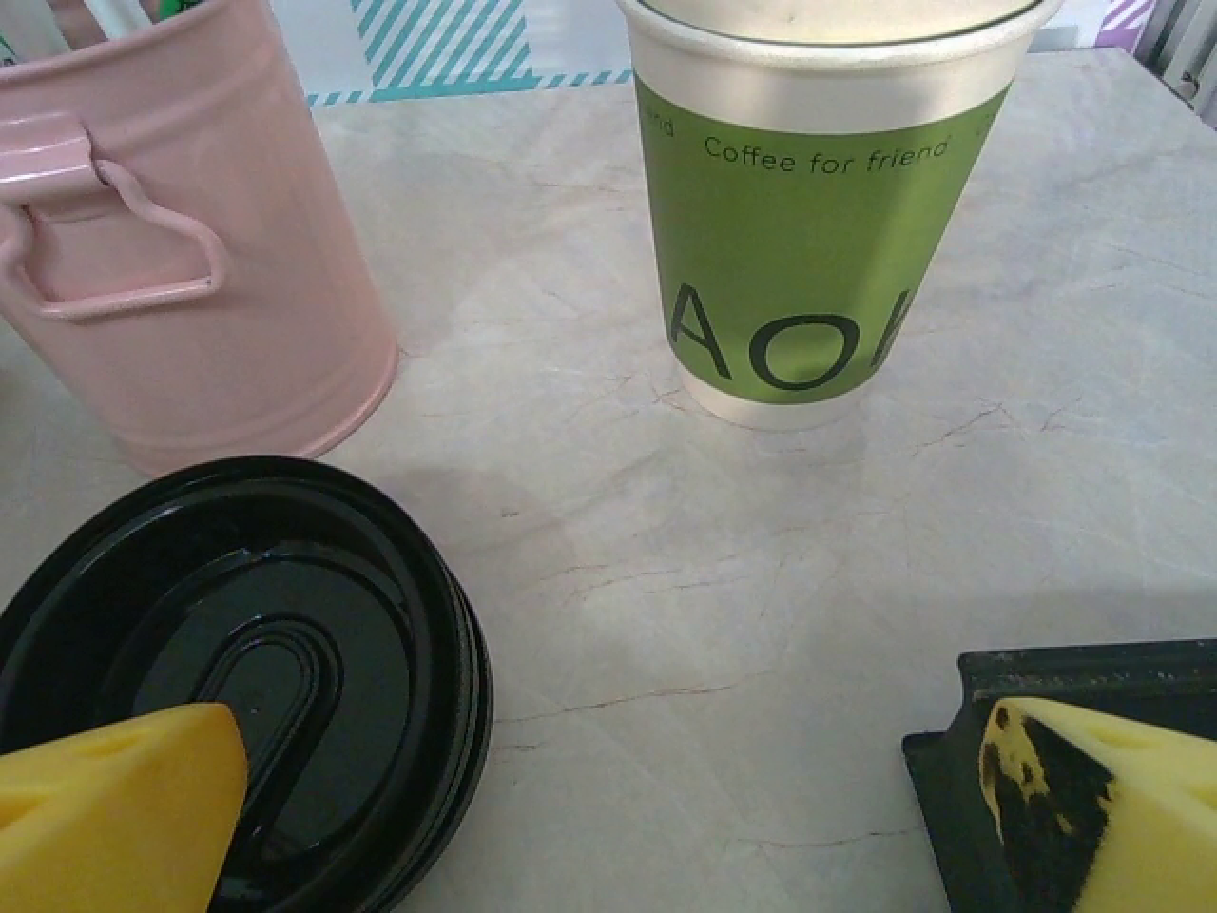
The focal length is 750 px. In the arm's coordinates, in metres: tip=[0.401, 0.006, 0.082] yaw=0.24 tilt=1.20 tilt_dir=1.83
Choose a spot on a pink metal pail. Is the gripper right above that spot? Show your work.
Pink metal pail: at (208, 248)
Going straight down, the gripper lands at: (629, 881)
Gap right in the image ≈ -0.084 m
Gap up in the image ≈ 0.105 m
Image right, in the arm's axes = (cos(yaw), sin(yaw)) = (cos(0.24), sin(0.24)) = (0.971, 0.238)
Image up, in the arm's axes = (-sin(yaw), cos(yaw)) = (-0.238, 0.971)
Move = gap right × image right + gap up × image up = -0.084 × (0.971, 0.238) + 0.105 × (-0.238, 0.971) = (-0.107, 0.082) m
Goal = tip + move = (0.401, 0.006) + (-0.107, 0.082) = (0.294, 0.088) m
Distance to move = √((-0.107)² + 0.082²) = 0.135 m
Lined up (within 0.02 m)? 0.135 ≥ 0.02, so no
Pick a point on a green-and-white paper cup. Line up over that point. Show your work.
Green-and-white paper cup: at (818, 210)
Going straight down, the gripper lands at: (629, 881)
Gap right in the image ≈ 0.045 m
Gap up in the image ≈ 0.104 m
Image right, in the arm's axes = (cos(yaw), sin(yaw)) = (cos(0.24), sin(0.24)) = (0.971, 0.238)
Image up, in the arm's axes = (-sin(yaw), cos(yaw)) = (-0.238, 0.971)
Move = gap right × image right + gap up × image up = 0.045 × (0.971, 0.238) + 0.104 × (-0.238, 0.971) = (0.019, 0.112) m
Goal = tip + move = (0.401, 0.006) + (0.019, 0.112) = (0.420, 0.118) m
Distance to move = √(0.019² + 0.112²) = 0.114 m
Lined up already (within 0.02 m)? 0.114 ≥ 0.02, so no
